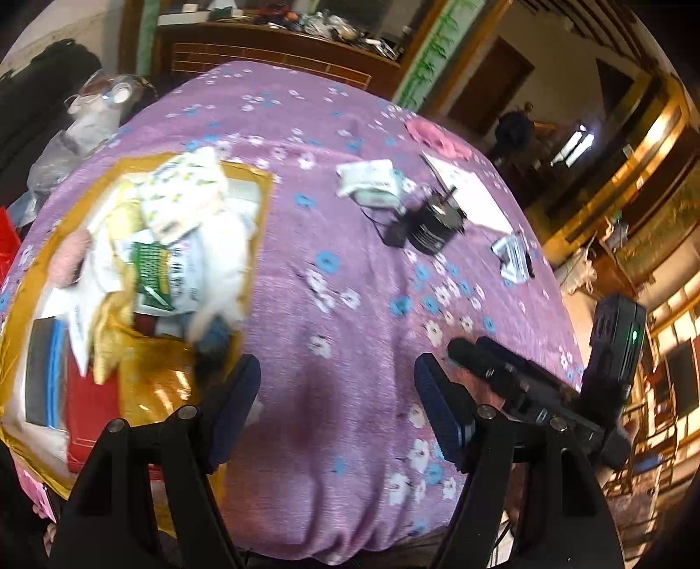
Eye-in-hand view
> What depth would a depth sensor at the camera report for the point at (121, 205), in millimeters? No need to be exact.
150 mm, roughly.
> Estimate, in the real 3D scene, the distance from the purple flowered tablecloth at (350, 306) to the green-printed packet at (152, 272). (in millimeters) No need to be exact.
About 164 mm apart.
> 100 mm — is the yellow box at (262, 181) closer than that to the camera? Answer yes or no.
no
> Please tell me the depth of the point at (453, 136) as seen from the camera. (in millimeters) No need to be exact.
It's 656 mm away.
